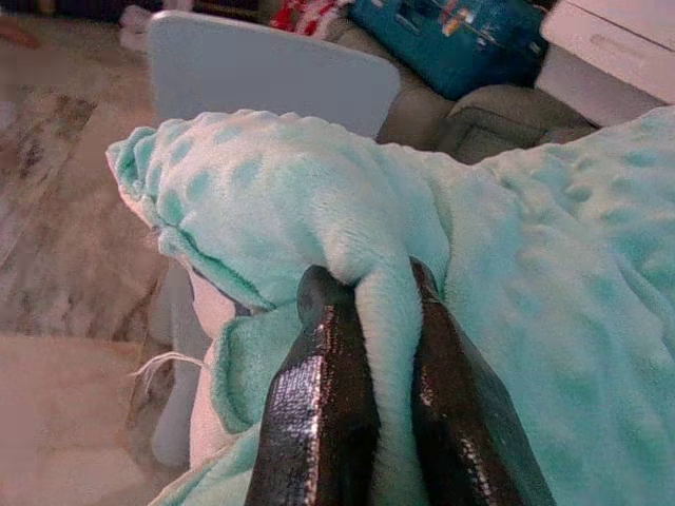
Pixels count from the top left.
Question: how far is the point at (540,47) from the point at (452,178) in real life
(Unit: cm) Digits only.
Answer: 118.9

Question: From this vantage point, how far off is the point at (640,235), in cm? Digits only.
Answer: 13.1

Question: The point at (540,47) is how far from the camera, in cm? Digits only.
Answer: 108.9

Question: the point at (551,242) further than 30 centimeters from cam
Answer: No

